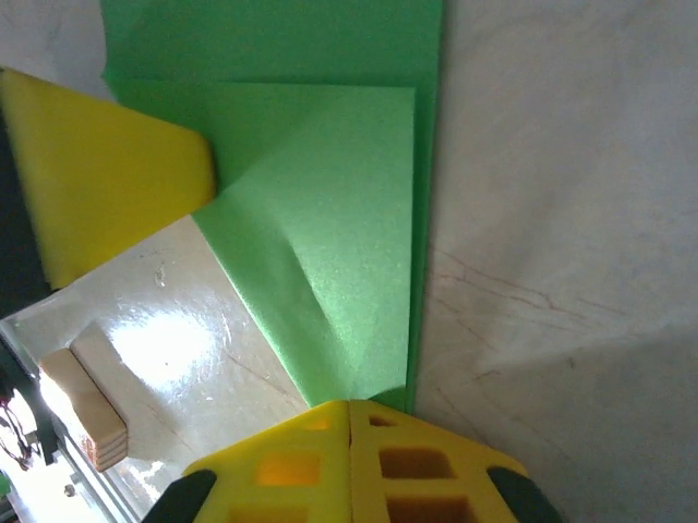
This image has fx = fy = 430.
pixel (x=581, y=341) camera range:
5.9 cm.
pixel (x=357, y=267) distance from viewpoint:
7.8 cm.
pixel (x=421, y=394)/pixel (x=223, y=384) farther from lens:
Pixel (x=223, y=384).
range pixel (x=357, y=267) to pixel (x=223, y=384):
7.3 cm.
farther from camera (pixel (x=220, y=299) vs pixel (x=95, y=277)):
Pixel (x=95, y=277).
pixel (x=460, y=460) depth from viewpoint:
6.5 cm.
